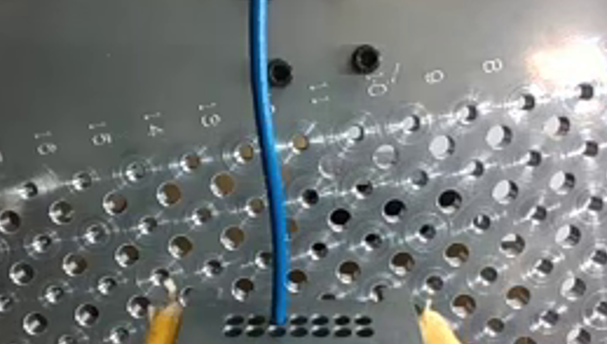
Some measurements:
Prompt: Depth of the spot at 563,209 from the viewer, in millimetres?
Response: Its depth is about 257 millimetres.

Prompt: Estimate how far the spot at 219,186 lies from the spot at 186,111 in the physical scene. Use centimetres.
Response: Straight line: 3.0 centimetres.

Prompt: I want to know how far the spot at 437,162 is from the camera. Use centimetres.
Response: The camera is 25.5 centimetres from the spot at 437,162.

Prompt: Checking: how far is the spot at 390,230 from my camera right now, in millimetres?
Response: Roughly 258 millimetres.

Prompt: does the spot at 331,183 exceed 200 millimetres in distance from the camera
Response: yes

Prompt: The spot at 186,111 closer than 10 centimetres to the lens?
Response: no

